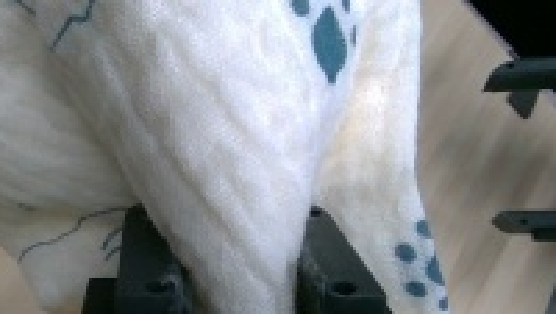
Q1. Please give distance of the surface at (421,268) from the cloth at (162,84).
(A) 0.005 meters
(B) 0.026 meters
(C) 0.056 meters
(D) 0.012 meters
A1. C

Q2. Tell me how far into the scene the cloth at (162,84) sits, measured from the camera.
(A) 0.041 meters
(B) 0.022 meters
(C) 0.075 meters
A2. C

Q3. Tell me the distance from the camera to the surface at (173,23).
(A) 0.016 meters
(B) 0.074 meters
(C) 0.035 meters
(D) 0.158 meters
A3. B

